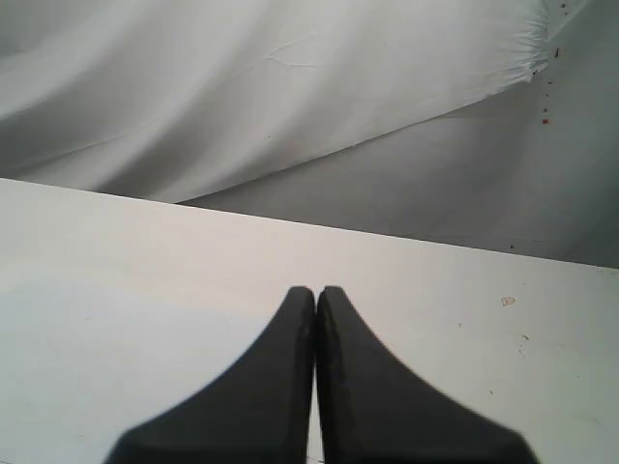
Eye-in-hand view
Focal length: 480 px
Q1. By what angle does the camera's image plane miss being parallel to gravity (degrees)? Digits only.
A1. 23

